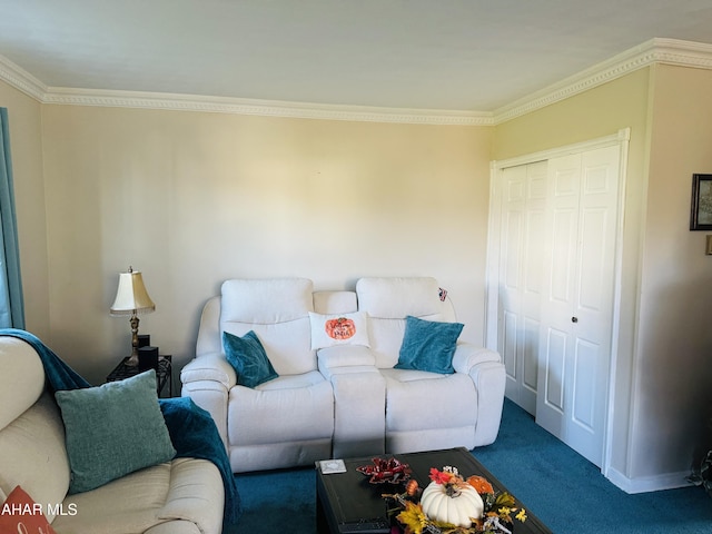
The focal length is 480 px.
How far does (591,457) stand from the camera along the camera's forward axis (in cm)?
307

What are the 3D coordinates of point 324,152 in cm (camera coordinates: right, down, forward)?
(-26, -94, 398)

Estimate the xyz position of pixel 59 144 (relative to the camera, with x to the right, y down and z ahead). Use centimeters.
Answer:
(-218, -90, 354)

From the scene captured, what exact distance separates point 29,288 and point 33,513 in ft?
7.28

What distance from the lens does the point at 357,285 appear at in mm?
3844

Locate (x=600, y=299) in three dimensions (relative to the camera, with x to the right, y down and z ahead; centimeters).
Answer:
(152, 20, 299)

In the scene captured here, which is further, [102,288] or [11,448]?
[102,288]

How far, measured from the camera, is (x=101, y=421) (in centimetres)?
201

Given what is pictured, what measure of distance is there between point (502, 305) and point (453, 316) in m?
0.60

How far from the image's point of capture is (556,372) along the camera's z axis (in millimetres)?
3426

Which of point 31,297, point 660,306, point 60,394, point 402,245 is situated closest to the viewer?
point 60,394

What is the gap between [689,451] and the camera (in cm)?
282

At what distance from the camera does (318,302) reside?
3699 millimetres

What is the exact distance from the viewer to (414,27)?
2.34 m

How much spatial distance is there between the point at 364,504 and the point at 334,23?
214cm

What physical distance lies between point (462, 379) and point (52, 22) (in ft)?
9.87

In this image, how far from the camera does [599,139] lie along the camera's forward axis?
2.96m

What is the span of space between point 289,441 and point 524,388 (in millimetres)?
2062

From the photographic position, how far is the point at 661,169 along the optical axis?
2619 millimetres

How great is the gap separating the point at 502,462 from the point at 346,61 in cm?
267

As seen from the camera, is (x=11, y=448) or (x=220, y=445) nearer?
(x=11, y=448)

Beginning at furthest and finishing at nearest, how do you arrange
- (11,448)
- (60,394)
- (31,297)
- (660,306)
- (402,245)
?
(402,245) > (31,297) > (660,306) > (60,394) > (11,448)
